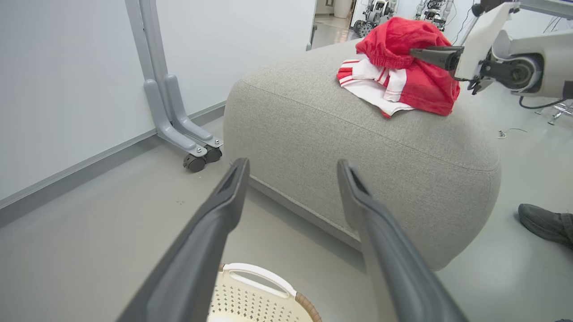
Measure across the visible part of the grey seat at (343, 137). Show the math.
Physical size ≈ 51.7 cm
Opposite edges: (232, 87), (493, 206)
Apparent size = √((493 - 232)² + (206 - 87)²) = 287 px
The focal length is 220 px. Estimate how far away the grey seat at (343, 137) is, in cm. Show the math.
Distance from the camera = focal length · physical size / apparent size = 220 · 51.7 / 287 = 39.6 cm
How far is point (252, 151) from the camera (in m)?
0.488
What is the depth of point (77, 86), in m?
0.483
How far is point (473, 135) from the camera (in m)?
0.353
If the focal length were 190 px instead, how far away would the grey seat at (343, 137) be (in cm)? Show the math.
Distance from the camera = focal length · physical size / apparent size = 190 · 51.7 / 287 = 34.2 cm
